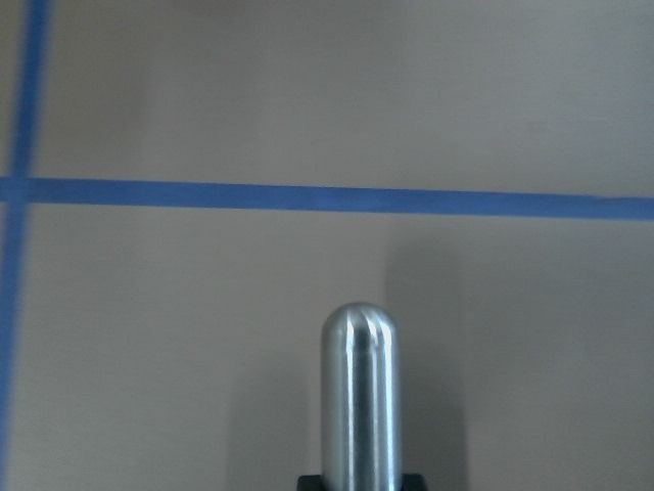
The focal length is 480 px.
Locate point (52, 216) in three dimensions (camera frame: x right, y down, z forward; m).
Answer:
(-0.108, -0.013, 0.187)

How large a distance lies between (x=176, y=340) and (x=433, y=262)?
10.7cm

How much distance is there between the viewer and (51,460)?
182mm

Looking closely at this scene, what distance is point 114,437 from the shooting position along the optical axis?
18.2 cm

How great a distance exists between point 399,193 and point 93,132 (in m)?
0.12

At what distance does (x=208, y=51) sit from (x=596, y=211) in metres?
0.17

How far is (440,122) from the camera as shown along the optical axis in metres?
0.20

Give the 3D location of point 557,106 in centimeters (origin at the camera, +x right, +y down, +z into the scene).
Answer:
(9.6, -5.9, 19.8)

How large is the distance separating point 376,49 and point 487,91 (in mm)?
49

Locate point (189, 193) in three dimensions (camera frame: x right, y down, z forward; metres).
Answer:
(-0.055, -0.022, 0.190)

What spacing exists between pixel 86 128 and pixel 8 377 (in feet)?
0.33

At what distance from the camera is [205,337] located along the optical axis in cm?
18.7

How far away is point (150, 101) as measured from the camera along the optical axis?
19.0 centimetres

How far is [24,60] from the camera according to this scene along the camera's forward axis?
0.619 feet

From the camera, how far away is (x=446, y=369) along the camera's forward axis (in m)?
0.19

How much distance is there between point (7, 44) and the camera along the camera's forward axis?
18.9cm

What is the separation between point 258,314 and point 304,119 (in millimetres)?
81

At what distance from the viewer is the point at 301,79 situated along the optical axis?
0.19 meters
